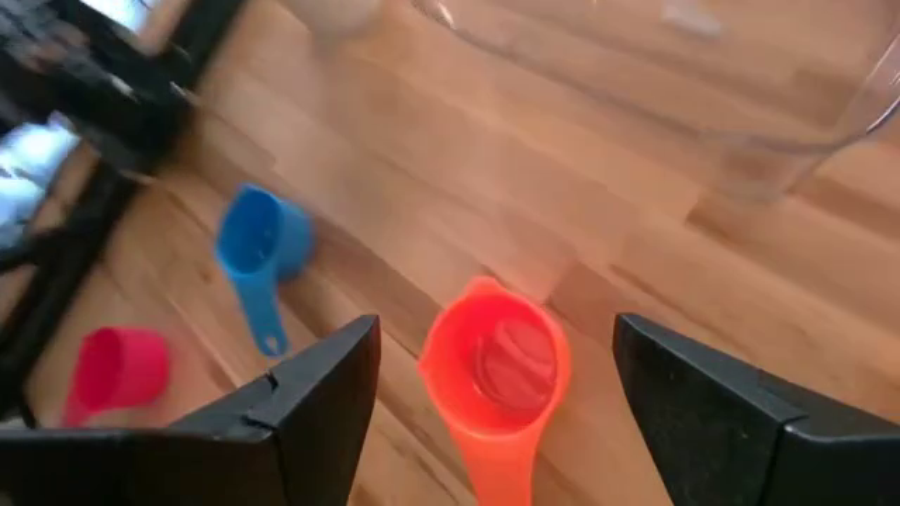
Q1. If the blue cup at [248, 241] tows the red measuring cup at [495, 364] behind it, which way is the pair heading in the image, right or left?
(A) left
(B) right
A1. A

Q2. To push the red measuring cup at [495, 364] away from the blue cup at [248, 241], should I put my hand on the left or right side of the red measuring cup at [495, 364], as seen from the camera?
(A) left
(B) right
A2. A

